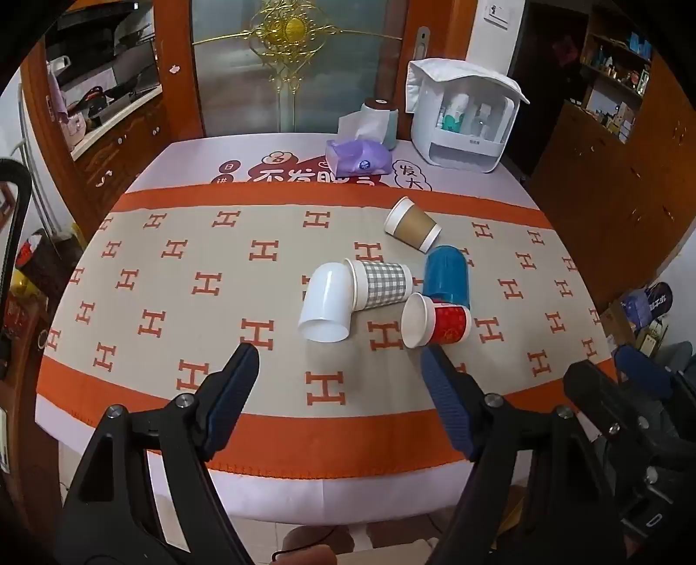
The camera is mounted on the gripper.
**I need to know: is point (446, 136) nearer the camera than point (349, 424) is?**
Nope.

**what's the real distance point (349, 424) to point (446, 136)**
About 67.9 cm.

**In three-dimensional space, how far apart are point (412, 59) and point (490, 144)?**
About 34.7 cm.

**From this vantage point, how far off is point (412, 59)?**
About 58.4 cm.

**Point (490, 144) is how far from the camera?**
About 60.4 cm.

**Which of the two, point (207, 162) or point (456, 78), is further from the camera?**
Point (207, 162).

**What is the Euclidean distance between point (207, 162) and point (456, 78)?**
About 67.6 cm.

